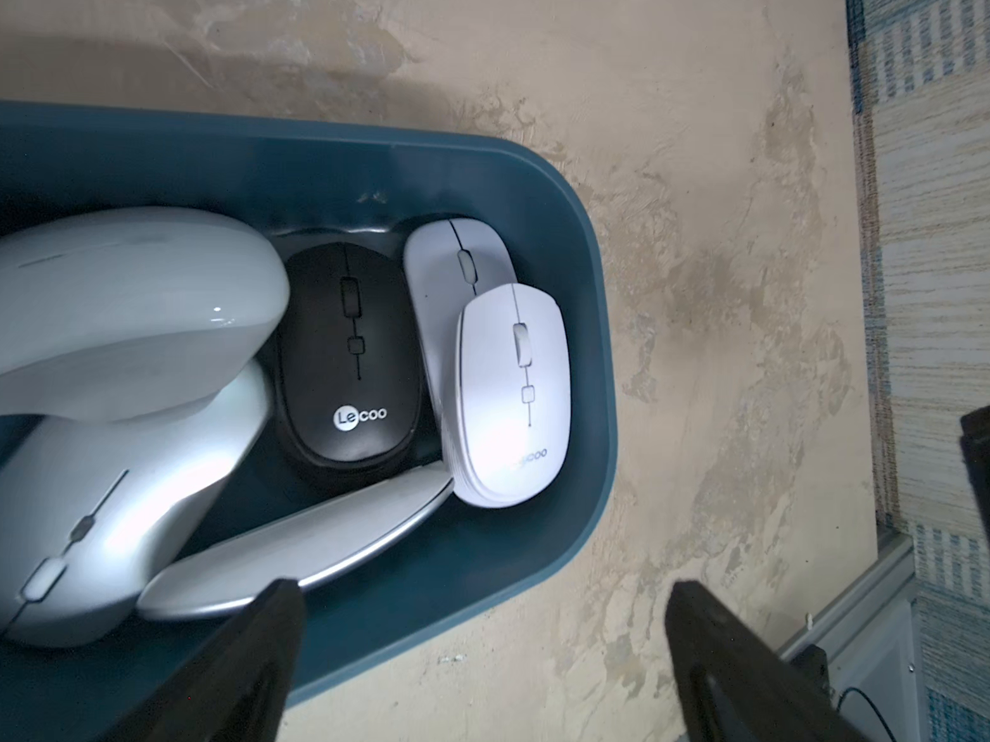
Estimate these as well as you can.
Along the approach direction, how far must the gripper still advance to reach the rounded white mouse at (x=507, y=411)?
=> 3.5 in.
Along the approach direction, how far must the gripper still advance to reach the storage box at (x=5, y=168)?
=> 2.3 in.
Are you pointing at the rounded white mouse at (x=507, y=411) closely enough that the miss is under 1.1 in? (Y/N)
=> Y.
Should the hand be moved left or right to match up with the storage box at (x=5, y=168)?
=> Left.
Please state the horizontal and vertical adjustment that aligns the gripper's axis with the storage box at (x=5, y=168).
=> Left: 5.0 in, up: 3.1 in.
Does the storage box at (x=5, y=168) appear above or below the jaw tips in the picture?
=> Above.
